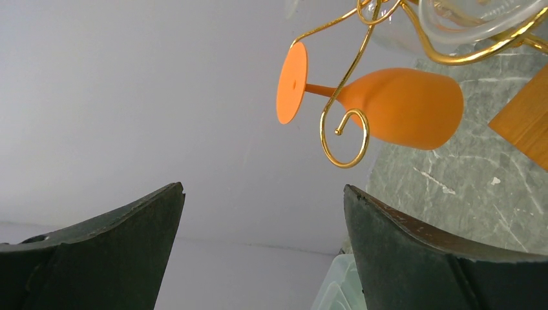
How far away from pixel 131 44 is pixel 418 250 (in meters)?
0.56

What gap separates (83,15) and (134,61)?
0.337 ft

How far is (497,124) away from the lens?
391mm

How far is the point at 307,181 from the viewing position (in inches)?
26.18

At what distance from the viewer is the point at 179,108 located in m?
0.55

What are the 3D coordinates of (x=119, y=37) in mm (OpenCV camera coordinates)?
(-272, -211, 490)

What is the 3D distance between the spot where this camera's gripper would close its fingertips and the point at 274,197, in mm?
520

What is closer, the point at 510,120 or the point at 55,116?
the point at 510,120

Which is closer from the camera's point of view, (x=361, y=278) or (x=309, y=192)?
(x=361, y=278)

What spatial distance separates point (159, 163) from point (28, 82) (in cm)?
26.1

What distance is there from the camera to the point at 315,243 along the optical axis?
0.74 m

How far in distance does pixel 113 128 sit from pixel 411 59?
0.64 meters

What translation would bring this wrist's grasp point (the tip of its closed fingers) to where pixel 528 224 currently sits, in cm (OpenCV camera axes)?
(33.4, 6.9, 20.5)

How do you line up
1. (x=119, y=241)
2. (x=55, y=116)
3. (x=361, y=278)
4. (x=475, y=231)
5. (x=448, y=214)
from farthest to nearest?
(x=55, y=116)
(x=448, y=214)
(x=475, y=231)
(x=361, y=278)
(x=119, y=241)

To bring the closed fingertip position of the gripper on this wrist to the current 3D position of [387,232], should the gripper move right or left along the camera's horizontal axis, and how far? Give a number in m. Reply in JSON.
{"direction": "right", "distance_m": 0.044}

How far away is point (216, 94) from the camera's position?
1.824ft

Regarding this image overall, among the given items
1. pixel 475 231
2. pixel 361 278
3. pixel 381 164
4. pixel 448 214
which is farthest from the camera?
pixel 381 164

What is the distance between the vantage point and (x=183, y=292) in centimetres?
50.6

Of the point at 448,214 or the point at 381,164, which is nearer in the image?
the point at 448,214

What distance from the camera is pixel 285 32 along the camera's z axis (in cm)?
53.8

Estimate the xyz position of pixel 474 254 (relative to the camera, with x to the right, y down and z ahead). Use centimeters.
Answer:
(4.2, 2.1, 5.8)

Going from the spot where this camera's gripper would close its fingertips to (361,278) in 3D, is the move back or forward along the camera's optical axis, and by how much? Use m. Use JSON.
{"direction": "back", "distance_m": 0.031}

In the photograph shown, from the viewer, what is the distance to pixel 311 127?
618 mm

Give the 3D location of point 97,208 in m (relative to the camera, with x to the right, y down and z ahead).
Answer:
(-0.376, 0.112, 0.593)

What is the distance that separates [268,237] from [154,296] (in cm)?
60.4

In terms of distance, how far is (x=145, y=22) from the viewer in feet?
1.60

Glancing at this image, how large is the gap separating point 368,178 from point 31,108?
714 mm
